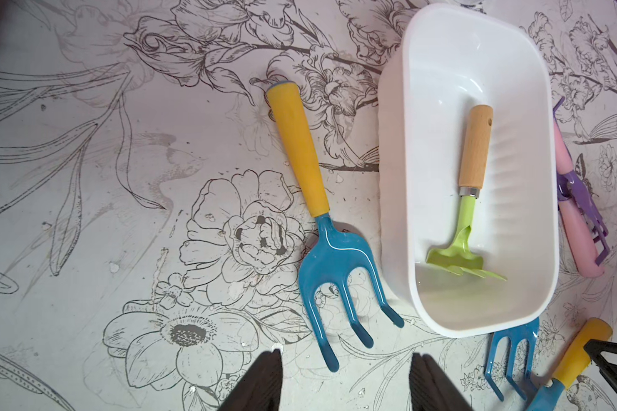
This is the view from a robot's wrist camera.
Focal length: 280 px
Would a person facing the camera need to reach to their right to get the white storage box seen at [465, 61]?
no
Which would survive longer if the image were gradually cropped from the right: the wooden handle seen at [481, 115] or the yellow handle seen at [284, 99]?
the yellow handle
Placing a thin print of this photo face up on a lightbox and looking down, which side would the white storage box seen at [465, 61] appear on: right or left?
right
If a divider is placed between the wooden handle seen at [481, 115] and the yellow handle seen at [284, 99], on which side of it in the image does the wooden handle seen at [481, 115] end up, right or left?
right
